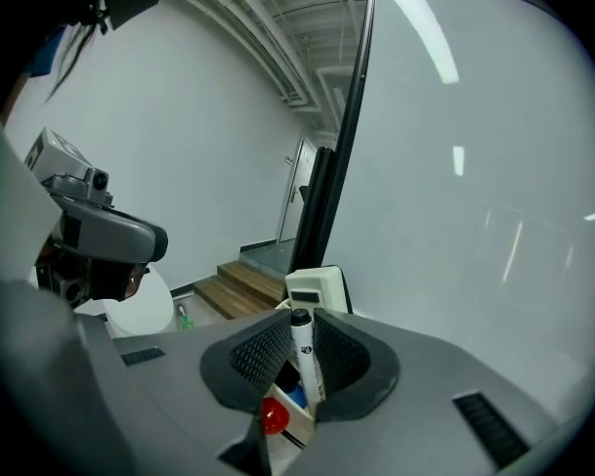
**Distance of the spot at pixel x=332, y=122 relative to the spot at pixel x=216, y=229? Report lengths in m.**
2.58 metres

**Estimate the distance from the camera to the spot at pixel x=283, y=182. Report lengths in m.**
2.39 metres

**How do the spot at pixel x=332, y=122 and the spot at pixel x=187, y=180 compare, which is closer to the camera?**
The spot at pixel x=187, y=180

**What is the distance between the camera and the spot at pixel x=286, y=200? Report lengths in m.**
2.63 metres

**How far away from the viewer does the spot at pixel x=255, y=178 sit? Report lengths in m.**
1.82 metres

**Kindly provide the distance between the spot at pixel x=286, y=200 and the spot at pixel x=187, y=180. Report lengths in m.**
1.74 metres

